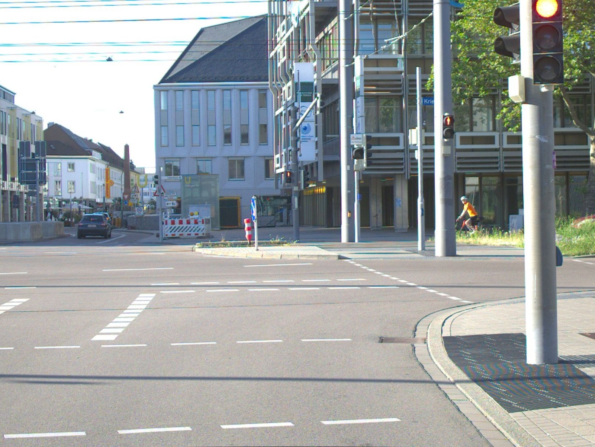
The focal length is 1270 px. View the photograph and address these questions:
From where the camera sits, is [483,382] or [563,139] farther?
[563,139]

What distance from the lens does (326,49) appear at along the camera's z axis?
66.9 meters

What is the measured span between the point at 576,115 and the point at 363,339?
62239 mm

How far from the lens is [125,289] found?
69.5 ft

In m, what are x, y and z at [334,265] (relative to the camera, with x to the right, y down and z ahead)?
(0.78, 0.86, 26.78)

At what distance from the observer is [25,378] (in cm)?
1083

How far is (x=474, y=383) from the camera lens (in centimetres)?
1053

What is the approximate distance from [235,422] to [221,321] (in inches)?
277

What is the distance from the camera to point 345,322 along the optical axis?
50.8 feet

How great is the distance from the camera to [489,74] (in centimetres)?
5839

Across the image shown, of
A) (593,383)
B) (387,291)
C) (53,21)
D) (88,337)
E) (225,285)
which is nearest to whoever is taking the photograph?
(593,383)

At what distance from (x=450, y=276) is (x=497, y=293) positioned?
3.32 metres

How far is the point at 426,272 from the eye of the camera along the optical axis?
80.6 ft

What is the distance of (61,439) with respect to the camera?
26.6 ft

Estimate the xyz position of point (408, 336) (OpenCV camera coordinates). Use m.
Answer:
(1.23, 1.24, 14.13)

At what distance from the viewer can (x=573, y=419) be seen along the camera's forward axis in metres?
8.70

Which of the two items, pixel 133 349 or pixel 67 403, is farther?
pixel 133 349

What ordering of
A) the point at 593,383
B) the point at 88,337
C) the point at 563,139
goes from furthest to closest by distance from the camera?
the point at 563,139
the point at 88,337
the point at 593,383

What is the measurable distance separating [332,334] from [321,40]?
53695mm

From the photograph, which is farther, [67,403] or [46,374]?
[46,374]

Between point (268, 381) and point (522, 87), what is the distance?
189ft

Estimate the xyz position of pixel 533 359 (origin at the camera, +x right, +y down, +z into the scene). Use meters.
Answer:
(2.17, 1.24, 11.74)

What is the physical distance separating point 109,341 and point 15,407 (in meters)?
4.27
